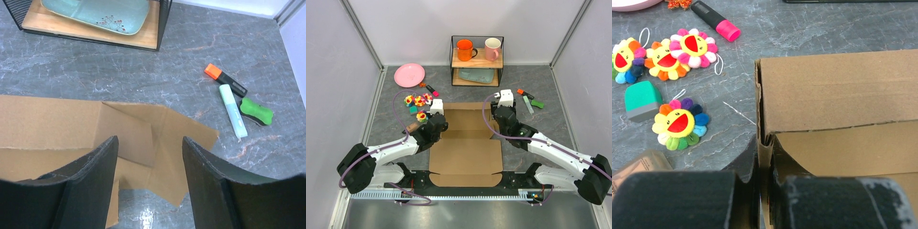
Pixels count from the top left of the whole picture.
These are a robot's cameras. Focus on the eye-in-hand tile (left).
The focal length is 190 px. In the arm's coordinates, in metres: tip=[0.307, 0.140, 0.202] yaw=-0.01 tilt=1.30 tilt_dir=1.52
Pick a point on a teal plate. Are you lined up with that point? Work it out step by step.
Teal plate: at (96, 11)
Going straight down, the gripper lands at: (135, 173)
Gap right in the image ≈ -0.100 m
Gap up in the image ≈ 0.339 m
Image right, in the arm's axes = (cos(yaw), sin(yaw)) = (cos(-0.01), sin(-0.01)) = (1.000, -0.010)
Image up, in the arm's axes = (-sin(yaw), cos(yaw)) = (0.010, 1.000)
Move = gap right × image right + gap up × image up = -0.100 × (1.000, -0.010) + 0.339 × (0.010, 1.000) = (-0.097, 0.340) m
Goal = tip + move = (0.307, 0.140) + (-0.097, 0.340) = (0.210, 0.480) m
Length of the move = √((-0.097)² + 0.340²) = 0.354 m
Lined up (within 0.02 m)? 0.354 ≥ 0.02, so no
